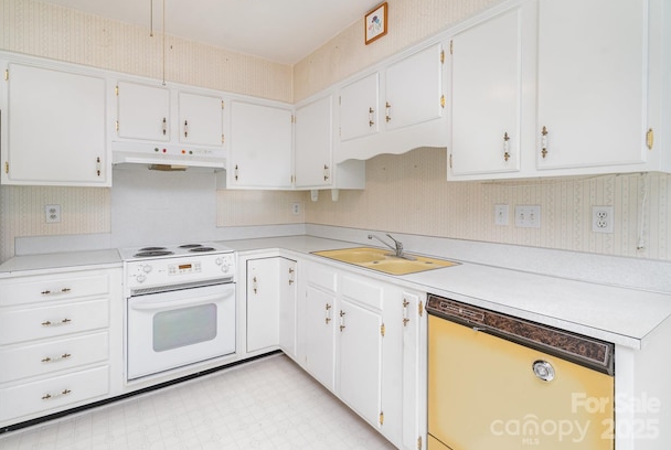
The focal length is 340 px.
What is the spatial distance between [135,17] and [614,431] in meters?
3.46

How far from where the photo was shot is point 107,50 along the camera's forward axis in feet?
8.15

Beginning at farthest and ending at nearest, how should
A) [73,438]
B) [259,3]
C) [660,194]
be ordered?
[259,3] > [73,438] > [660,194]

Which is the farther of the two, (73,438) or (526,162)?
(73,438)

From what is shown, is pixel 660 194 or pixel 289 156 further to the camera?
pixel 289 156

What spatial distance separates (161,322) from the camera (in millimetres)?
2325

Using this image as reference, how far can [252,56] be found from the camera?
3.15 meters

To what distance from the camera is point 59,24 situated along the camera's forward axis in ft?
7.57

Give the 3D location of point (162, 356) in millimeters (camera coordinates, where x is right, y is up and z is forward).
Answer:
(-1190, -907, 2333)

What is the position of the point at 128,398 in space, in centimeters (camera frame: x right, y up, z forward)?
(-140, -117, 229)

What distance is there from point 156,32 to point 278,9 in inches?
41.8

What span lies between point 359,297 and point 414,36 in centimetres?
160

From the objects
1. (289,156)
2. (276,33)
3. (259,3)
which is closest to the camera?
(259,3)

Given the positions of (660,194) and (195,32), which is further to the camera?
(195,32)

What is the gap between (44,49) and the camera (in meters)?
2.27

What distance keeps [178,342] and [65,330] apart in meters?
0.66

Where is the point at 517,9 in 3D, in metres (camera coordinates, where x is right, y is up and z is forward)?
(0.81, 0.96, 1.50)

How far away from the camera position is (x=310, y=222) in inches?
144

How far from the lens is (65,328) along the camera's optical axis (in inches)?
80.0

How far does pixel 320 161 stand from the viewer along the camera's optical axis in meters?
2.89

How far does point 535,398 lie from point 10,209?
3.20 m

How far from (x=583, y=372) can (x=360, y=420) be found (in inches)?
55.7

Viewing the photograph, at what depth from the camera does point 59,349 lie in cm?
202
